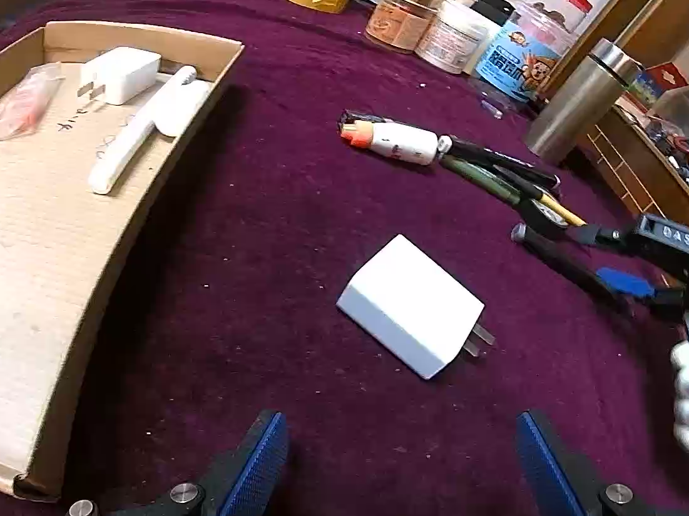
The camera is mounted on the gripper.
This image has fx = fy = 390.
1. If a reach ended at the metal cylinder at (606, 72) instead of the white charger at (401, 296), which way must the arm go to fix it, left or right?
left
2. Does reaching the white charger with the camera take a longer move than reaching the metal cylinder at (606, 72)?
no
3. If this photo were rotated 90 degrees counterclockwise, would the white charger be above or below the metal cylinder at (606, 72)?
below
4. If depth keying removed only the more distant of the metal cylinder at (606, 72) and the white charger, would the white charger disappear from the picture?
no
